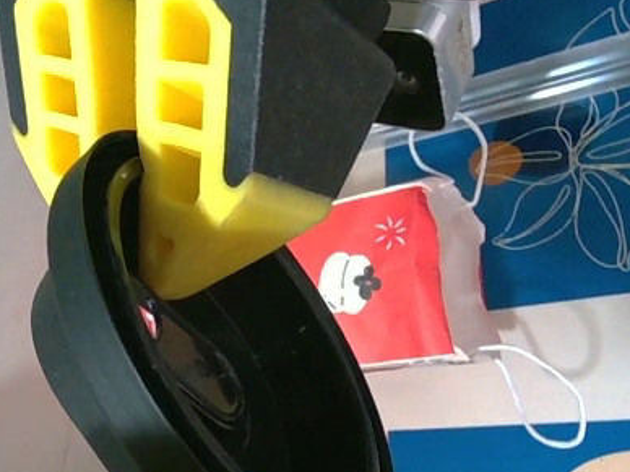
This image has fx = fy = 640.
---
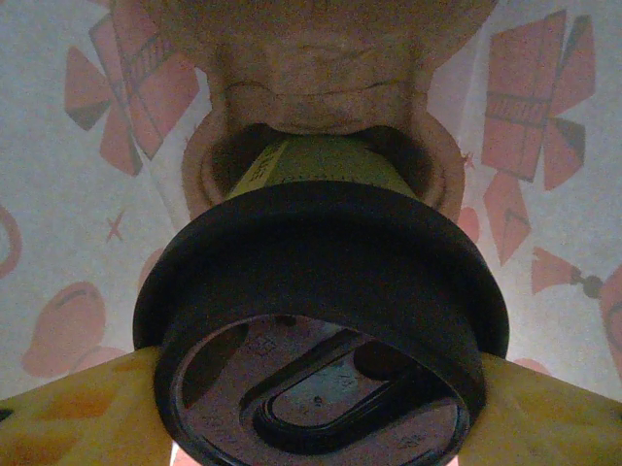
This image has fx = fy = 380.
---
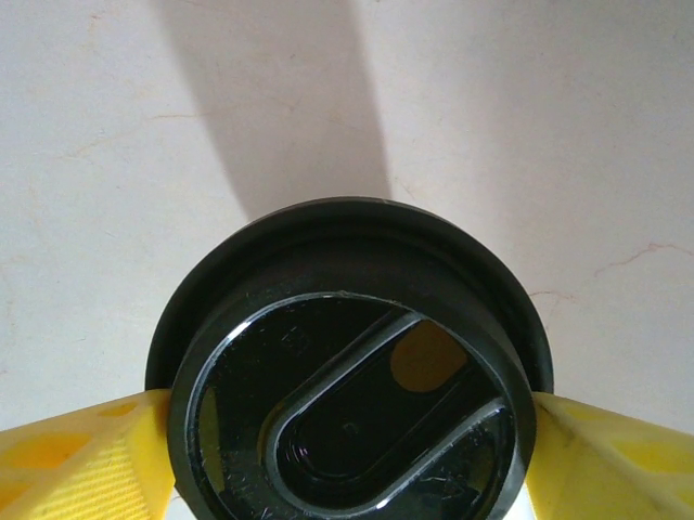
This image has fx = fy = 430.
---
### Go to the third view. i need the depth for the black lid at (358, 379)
7.7 centimeters

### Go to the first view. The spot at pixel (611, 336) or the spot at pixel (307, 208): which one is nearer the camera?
the spot at pixel (307, 208)

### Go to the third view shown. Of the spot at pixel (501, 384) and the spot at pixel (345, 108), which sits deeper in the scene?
the spot at pixel (345, 108)

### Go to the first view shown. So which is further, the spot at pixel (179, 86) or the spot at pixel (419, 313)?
the spot at pixel (419, 313)

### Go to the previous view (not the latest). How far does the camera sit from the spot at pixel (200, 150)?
14.3 centimeters

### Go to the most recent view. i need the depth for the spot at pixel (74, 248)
19.3 centimeters

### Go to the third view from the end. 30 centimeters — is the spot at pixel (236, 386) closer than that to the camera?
yes

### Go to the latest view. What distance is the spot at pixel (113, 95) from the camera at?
18.0 centimeters

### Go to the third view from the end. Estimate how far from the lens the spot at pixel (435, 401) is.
67.1 centimeters

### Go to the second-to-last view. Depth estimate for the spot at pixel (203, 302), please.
6.9 centimeters

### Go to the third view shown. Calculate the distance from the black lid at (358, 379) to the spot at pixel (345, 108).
13.7 centimeters

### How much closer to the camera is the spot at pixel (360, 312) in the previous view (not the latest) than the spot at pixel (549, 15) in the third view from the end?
66.2 centimeters

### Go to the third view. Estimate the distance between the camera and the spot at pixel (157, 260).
19.5 centimeters

